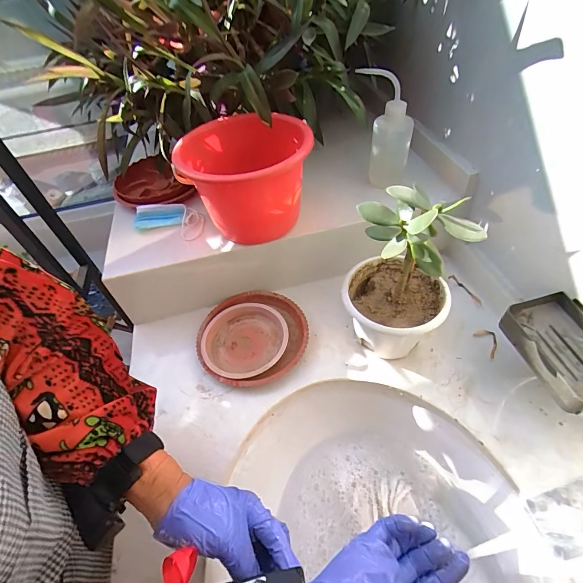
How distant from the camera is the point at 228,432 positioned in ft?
1.528

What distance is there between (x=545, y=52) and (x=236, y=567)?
63.8cm

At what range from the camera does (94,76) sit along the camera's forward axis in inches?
20.88

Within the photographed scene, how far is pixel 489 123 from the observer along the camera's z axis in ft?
1.936

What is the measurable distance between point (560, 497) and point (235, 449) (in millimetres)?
340

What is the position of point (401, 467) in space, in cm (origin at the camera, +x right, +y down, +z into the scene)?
(16.6, 26.7, 52.4)

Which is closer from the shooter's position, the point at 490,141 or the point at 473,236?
the point at 473,236

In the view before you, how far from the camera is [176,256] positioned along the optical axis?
0.551m

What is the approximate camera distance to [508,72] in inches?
19.07

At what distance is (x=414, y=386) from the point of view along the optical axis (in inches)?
18.90

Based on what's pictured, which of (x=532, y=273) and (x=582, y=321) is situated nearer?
(x=582, y=321)

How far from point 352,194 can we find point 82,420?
1.773 ft

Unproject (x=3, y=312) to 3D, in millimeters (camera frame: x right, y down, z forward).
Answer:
(-237, 17, 284)

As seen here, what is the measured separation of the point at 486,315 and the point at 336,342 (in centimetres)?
23.9

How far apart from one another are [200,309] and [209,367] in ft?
0.418

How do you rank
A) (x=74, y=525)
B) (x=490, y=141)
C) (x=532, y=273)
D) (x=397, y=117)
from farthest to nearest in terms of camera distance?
(x=490, y=141)
(x=397, y=117)
(x=532, y=273)
(x=74, y=525)

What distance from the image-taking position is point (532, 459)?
1.359 feet

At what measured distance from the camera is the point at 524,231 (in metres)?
0.496

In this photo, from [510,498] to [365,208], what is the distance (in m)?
0.384

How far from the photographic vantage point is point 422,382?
1.584ft

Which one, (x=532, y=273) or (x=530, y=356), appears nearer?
(x=530, y=356)

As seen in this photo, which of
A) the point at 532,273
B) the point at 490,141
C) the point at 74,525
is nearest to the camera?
the point at 74,525

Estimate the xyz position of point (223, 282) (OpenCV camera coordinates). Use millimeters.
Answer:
(-116, -15, 588)
